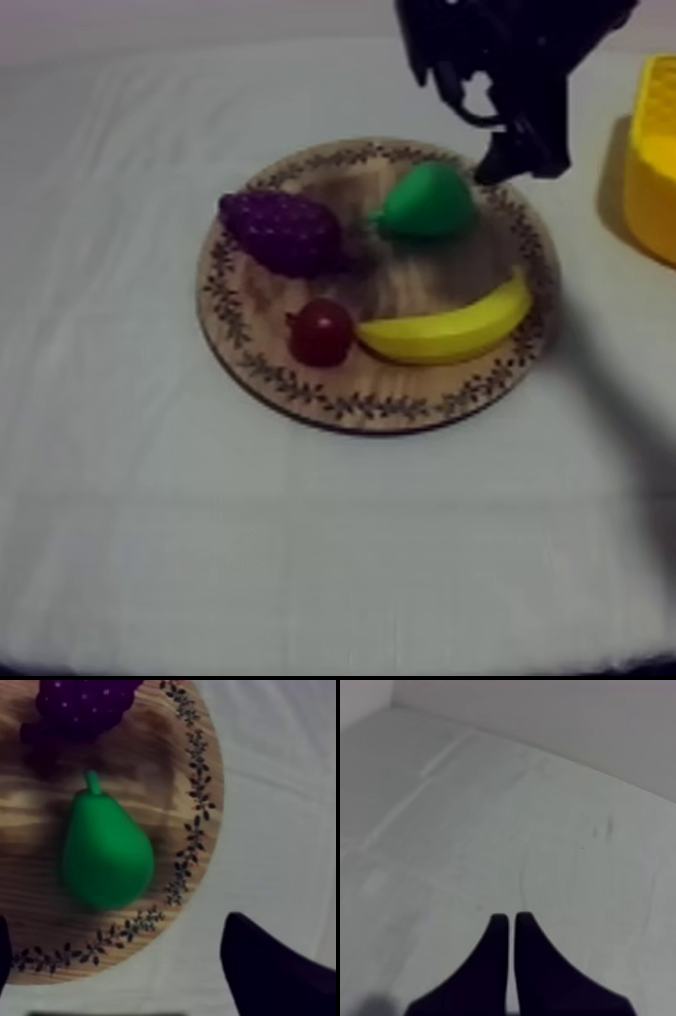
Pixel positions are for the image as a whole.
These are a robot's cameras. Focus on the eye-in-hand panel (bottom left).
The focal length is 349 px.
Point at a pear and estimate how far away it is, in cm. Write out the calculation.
Position in the image: (106, 859)
Opposite edges: (70, 817), (137, 897)
Apparent size = √((137 − 70)² + (897 − 817)²) = 104 px
Actual size ≈ 6.7 cm
Distance from the camera = focal length × actual size / apparent size = 349 × 6.7 / 104 = 22.5 cm
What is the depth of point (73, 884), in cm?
22.3
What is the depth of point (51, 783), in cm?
24.4
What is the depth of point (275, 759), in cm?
30.9
